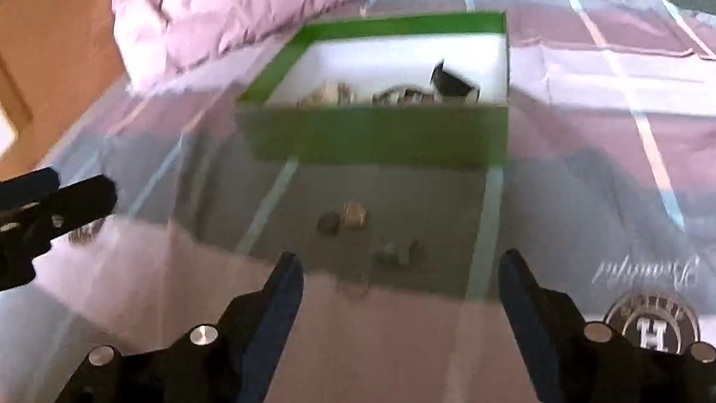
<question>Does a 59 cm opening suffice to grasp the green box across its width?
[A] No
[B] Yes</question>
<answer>[B] Yes</answer>
